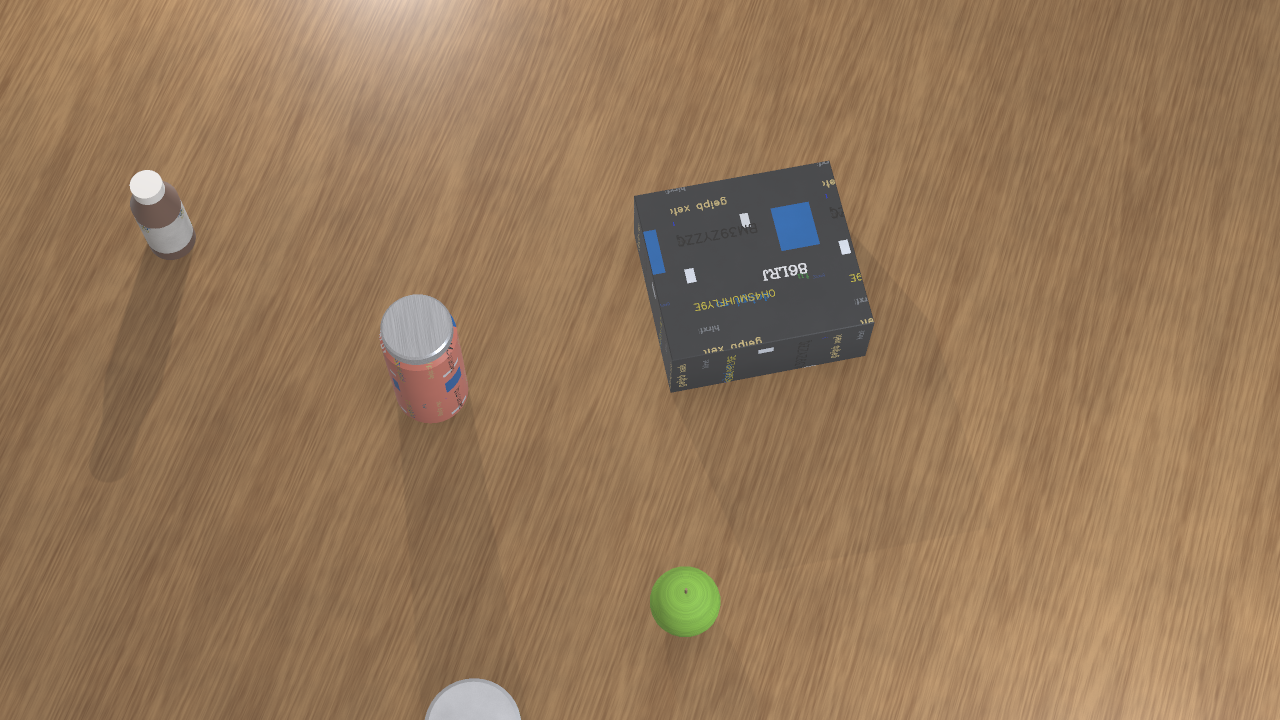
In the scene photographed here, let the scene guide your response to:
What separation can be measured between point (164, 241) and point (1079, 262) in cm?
89.1

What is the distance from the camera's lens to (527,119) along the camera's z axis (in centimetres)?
197.0

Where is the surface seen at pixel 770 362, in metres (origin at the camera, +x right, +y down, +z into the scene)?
(0.123, 0.002, 1.834)

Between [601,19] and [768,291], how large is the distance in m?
0.391

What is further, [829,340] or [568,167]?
[568,167]

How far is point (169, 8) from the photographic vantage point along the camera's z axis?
2.021 m

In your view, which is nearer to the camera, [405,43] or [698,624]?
[698,624]

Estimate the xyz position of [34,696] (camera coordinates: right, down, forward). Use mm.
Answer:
(-541, 301, 1736)

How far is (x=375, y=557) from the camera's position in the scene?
1788mm

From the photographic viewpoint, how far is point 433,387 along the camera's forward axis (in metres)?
1.757

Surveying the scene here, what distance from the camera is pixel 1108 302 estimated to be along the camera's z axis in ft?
6.208

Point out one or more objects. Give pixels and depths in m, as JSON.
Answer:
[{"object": "box", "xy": [751, 276], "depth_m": 1.814}]

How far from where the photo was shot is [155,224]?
1.837 m

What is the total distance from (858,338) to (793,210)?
0.137 meters

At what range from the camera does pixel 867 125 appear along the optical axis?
196.9cm

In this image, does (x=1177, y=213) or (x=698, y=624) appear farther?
(x=1177, y=213)

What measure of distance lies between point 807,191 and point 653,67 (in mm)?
249

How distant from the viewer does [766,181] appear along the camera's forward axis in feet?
6.082
